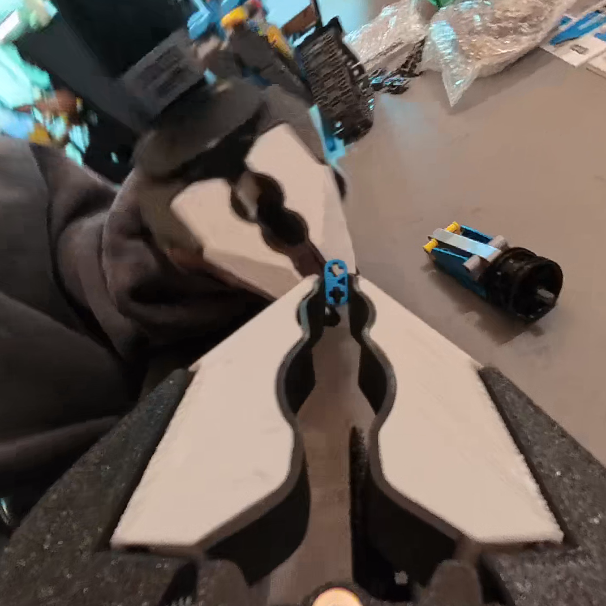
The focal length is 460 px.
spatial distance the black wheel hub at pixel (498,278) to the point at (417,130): 24.6 centimeters
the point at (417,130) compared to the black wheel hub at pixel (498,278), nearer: The black wheel hub at pixel (498,278)
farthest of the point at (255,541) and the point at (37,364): The point at (37,364)
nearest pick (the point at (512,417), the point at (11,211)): The point at (512,417)
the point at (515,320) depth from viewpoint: 21.7 centimeters
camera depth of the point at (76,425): 32.7 centimeters
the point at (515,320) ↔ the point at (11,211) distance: 35.6 centimeters
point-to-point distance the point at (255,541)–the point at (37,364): 30.8 centimeters
